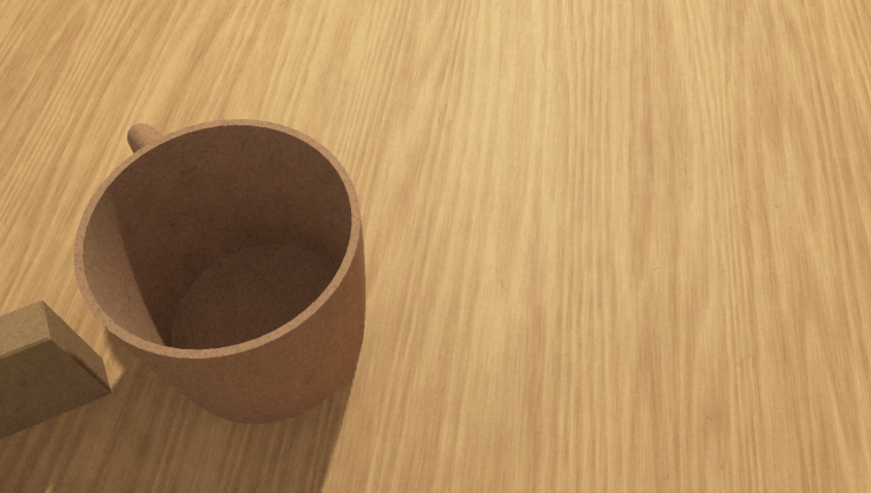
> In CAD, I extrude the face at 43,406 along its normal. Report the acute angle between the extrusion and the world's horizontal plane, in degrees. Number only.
0
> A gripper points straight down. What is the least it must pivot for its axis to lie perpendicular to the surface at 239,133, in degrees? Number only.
89
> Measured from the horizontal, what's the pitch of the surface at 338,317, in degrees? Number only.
88
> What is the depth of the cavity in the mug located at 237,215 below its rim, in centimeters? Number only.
6.8
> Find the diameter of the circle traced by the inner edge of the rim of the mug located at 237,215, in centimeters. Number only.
8.0
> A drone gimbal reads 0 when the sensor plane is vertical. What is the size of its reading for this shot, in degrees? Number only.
59
